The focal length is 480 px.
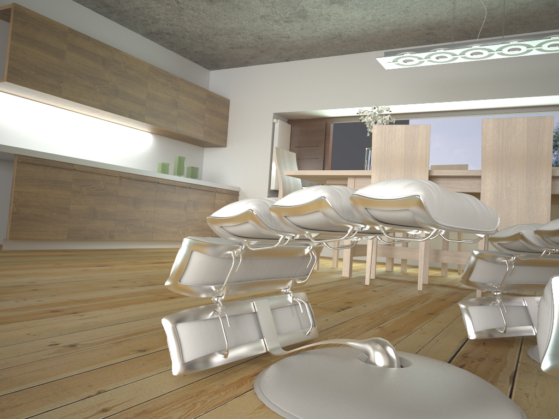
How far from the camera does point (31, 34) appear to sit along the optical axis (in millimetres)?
4091

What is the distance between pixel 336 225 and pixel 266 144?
5.47 m

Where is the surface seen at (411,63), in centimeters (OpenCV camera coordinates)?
(109, -108, 397)

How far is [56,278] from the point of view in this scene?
2.40 meters

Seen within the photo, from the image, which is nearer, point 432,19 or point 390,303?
point 390,303

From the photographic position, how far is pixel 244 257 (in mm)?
1120

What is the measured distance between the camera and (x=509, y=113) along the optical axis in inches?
209

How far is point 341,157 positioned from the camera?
246 inches

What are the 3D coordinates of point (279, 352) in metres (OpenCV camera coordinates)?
(0.00, 0.39, 1.19)

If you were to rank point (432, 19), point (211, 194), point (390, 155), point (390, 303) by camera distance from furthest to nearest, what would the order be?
point (211, 194), point (432, 19), point (390, 155), point (390, 303)

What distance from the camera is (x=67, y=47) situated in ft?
14.4

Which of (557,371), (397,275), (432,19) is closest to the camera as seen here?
(557,371)

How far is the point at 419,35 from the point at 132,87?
3.09 metres

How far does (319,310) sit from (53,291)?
1.11 meters

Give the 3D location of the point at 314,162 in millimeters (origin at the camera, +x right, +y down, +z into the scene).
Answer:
(455, -422, 6353)

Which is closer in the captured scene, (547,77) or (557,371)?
(557,371)

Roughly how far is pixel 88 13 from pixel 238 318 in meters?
4.84

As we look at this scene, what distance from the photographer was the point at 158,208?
5112 mm

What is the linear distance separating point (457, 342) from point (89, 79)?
4188 millimetres

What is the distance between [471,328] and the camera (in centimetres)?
155

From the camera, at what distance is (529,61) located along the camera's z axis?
192 inches

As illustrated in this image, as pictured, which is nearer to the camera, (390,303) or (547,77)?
(390,303)

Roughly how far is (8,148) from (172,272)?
3.26m
